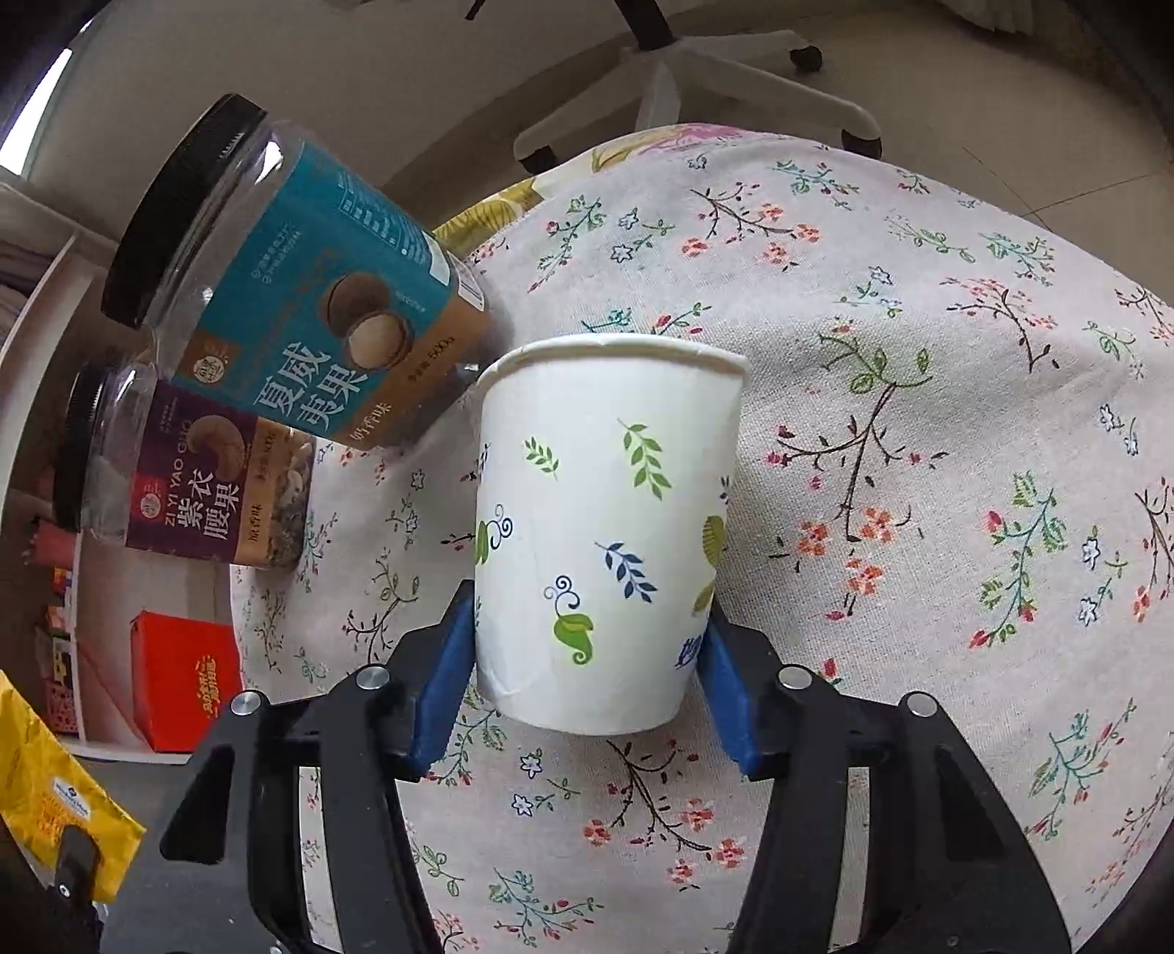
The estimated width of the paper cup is 0.055m.
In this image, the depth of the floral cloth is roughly 0.100m.
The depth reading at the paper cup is 0.085m.
